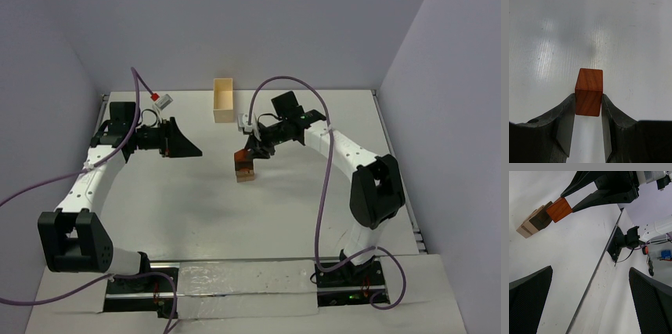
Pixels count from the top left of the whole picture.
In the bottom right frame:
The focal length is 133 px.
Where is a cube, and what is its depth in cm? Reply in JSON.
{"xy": [559, 209], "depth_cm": 24.2}
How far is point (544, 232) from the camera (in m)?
0.383
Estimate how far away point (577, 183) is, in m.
0.224
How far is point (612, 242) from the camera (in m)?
0.657
